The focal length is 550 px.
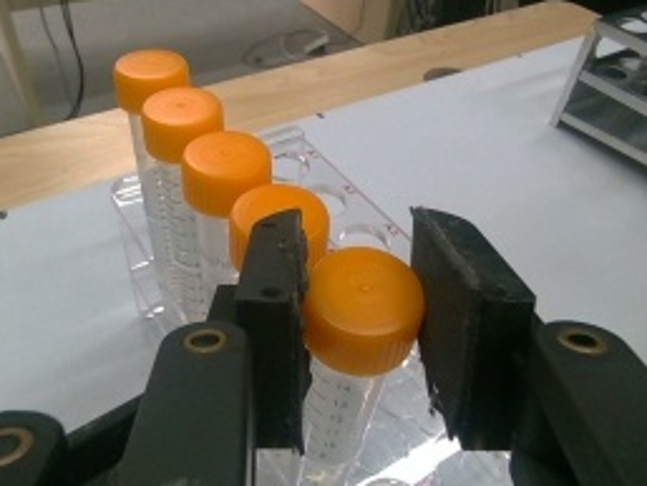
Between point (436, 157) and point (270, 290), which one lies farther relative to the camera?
point (436, 157)

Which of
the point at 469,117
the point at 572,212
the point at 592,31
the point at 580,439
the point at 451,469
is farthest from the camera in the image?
the point at 469,117

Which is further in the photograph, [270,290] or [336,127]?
[336,127]

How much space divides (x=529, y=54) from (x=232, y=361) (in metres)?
0.472

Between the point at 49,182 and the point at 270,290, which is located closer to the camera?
the point at 270,290

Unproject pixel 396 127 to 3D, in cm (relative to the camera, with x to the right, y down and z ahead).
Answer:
(4.8, -7.6, 36.4)

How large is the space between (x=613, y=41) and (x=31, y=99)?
1.461m

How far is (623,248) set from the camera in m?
0.297

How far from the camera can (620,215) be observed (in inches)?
12.49

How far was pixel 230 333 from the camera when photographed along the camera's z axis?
71 millimetres

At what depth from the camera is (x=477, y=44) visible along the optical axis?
20.29 inches

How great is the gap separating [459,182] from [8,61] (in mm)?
1509

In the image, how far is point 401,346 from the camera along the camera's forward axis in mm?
87

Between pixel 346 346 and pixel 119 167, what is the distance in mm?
296

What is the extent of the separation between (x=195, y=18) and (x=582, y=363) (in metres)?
2.266

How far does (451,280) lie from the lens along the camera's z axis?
0.083 meters

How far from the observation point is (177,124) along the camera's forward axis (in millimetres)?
132

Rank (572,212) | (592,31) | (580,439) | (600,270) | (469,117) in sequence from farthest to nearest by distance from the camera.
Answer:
1. (469,117)
2. (592,31)
3. (572,212)
4. (600,270)
5. (580,439)

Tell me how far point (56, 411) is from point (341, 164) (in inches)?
7.96

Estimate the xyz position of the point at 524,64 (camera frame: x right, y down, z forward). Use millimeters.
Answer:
(162, -144, 448)

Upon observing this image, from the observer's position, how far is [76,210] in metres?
0.281

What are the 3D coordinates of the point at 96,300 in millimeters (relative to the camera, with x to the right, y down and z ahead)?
(-102, 26, 240)

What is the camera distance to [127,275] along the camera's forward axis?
9.94 inches
